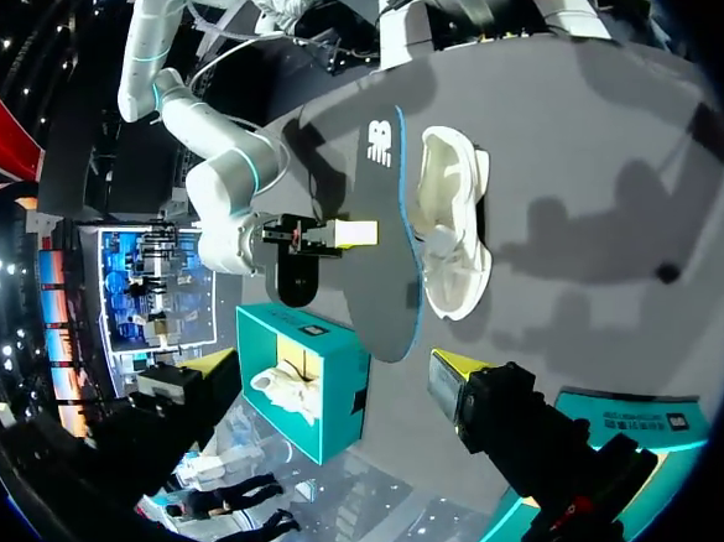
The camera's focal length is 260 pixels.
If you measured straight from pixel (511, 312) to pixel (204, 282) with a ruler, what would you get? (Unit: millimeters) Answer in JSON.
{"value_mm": 4495}

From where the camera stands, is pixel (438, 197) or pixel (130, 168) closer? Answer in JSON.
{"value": "pixel (438, 197)"}

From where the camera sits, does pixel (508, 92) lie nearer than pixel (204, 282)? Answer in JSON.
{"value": true}

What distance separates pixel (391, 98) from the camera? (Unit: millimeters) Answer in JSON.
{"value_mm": 477}

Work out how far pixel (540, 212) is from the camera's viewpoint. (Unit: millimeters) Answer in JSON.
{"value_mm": 326}

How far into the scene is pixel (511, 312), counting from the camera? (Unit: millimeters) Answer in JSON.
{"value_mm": 366}

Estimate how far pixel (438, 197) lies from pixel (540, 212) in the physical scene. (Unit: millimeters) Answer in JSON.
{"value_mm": 168}

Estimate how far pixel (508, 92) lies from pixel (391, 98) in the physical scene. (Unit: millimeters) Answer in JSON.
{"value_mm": 255}

